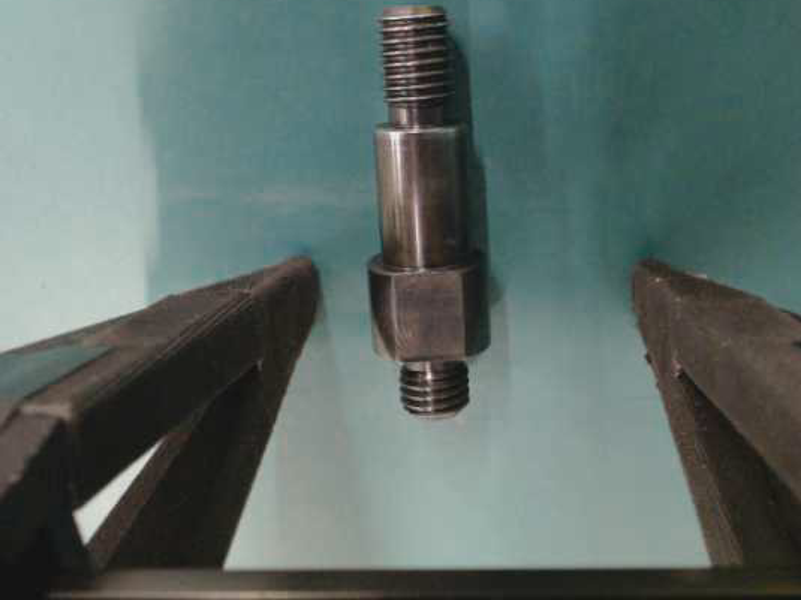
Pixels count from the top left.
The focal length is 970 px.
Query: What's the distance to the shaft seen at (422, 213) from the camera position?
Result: About 149 mm.
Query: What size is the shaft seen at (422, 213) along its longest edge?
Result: About 65 mm.
